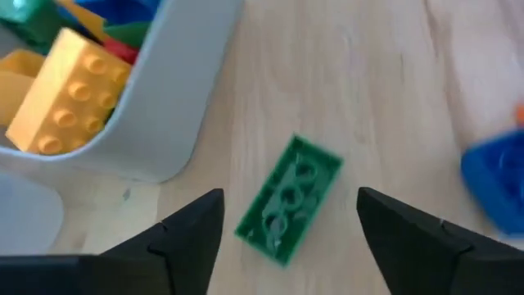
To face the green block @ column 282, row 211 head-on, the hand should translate 0 millimetres to the left and 24 millimetres down.
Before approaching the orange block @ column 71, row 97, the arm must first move 110 millimetres to the left and 34 millimetres up.
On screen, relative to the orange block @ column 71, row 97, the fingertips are lower.
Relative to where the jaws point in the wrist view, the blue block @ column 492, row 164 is 2 millimetres up.
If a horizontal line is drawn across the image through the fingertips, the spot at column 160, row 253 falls below it.
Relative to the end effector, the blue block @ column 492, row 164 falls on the right.
